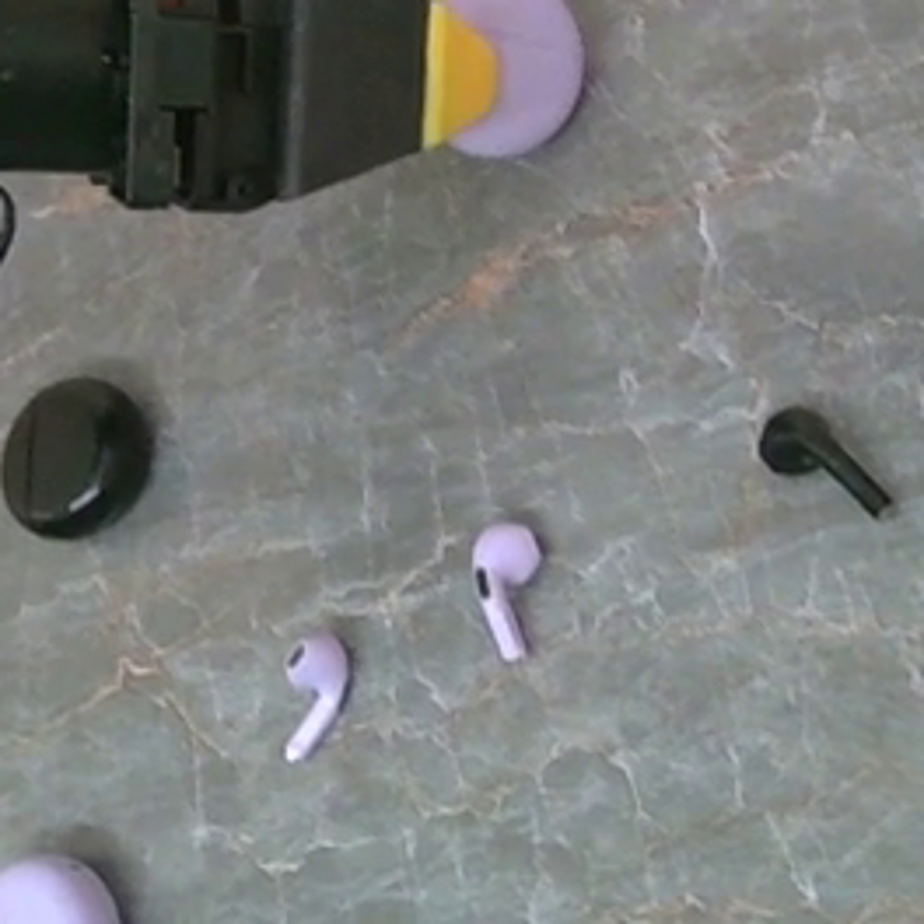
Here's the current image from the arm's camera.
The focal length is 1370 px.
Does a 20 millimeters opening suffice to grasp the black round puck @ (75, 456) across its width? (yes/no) No.
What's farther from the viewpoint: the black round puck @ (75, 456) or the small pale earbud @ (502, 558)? The black round puck.
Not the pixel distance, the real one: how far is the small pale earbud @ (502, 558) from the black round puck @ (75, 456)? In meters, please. 0.140 meters.
